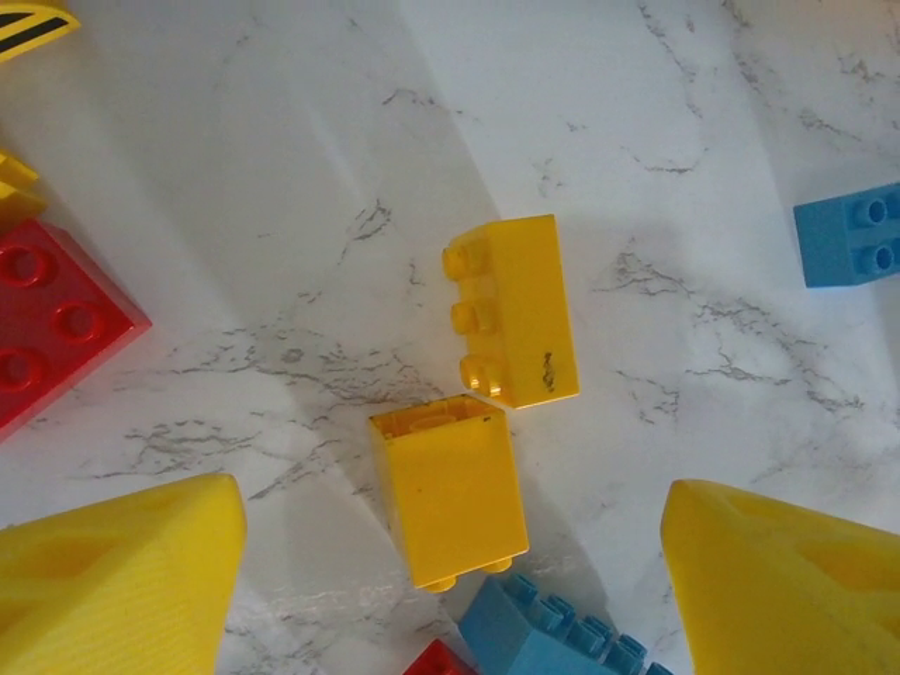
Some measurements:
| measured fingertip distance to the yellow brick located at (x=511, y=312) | 59 mm. |
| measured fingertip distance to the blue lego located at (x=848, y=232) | 178 mm. |
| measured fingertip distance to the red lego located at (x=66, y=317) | 95 mm. |
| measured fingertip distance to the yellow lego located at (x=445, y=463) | 41 mm. |
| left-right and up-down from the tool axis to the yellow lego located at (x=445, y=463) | Left by 2 mm and down by 22 mm. |
